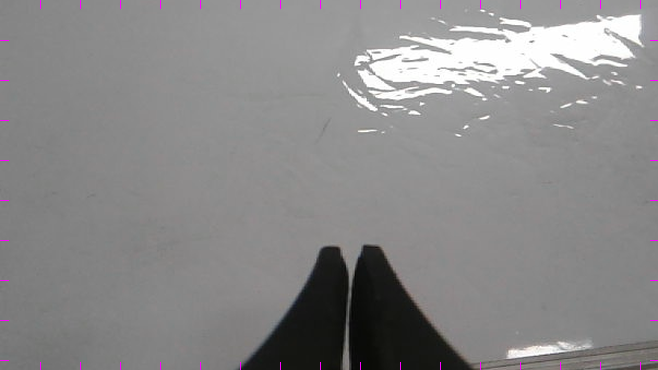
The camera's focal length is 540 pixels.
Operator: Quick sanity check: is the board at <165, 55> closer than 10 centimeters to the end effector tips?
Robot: nope
